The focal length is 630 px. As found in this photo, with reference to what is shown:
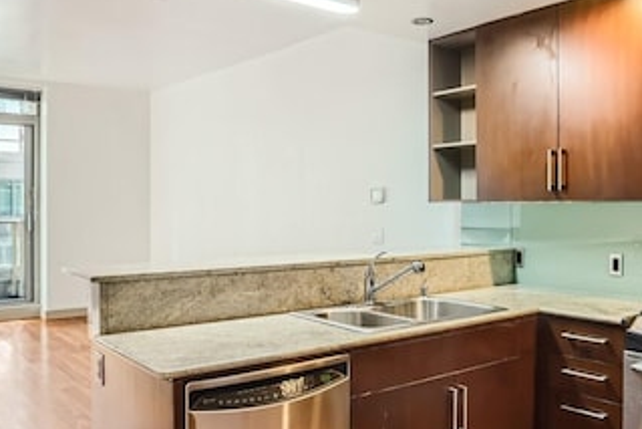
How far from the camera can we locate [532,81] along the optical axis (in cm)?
323

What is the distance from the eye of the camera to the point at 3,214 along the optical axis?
24.6 ft

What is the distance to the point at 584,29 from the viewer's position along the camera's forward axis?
9.82 feet

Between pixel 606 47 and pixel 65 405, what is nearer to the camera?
pixel 606 47

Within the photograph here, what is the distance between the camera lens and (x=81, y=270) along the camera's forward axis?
2422 mm

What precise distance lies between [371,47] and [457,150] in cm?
117

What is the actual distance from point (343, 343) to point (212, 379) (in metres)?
0.49

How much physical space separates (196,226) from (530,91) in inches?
182

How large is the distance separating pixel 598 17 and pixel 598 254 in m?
1.23

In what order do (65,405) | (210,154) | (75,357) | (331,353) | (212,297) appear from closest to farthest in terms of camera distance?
(331,353)
(212,297)
(65,405)
(75,357)
(210,154)

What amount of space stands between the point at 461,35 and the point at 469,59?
11.4 inches

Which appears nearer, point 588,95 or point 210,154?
point 588,95

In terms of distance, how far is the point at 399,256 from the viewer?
3.13 metres

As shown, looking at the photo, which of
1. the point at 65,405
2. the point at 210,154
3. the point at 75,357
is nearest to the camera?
the point at 65,405

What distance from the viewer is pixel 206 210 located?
6879mm

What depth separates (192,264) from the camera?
8.72 feet

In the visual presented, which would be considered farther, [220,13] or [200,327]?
[220,13]

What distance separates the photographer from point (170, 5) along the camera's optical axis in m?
4.32

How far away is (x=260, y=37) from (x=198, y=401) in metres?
3.79

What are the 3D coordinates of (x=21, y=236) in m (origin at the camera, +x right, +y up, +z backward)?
(-3.48, -0.25, -7.61)

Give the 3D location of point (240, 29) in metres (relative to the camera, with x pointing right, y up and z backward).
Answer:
(-0.61, 1.43, -4.90)

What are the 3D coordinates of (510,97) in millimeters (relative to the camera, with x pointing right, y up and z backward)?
(1028, 633, -3338)

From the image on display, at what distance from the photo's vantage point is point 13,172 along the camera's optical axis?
7547mm
